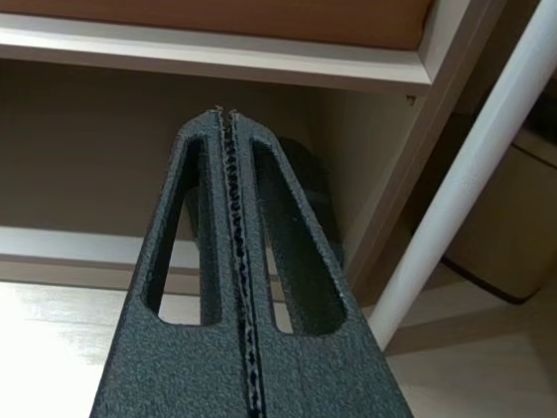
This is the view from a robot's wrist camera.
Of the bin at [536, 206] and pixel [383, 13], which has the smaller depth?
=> It's pixel [383, 13].
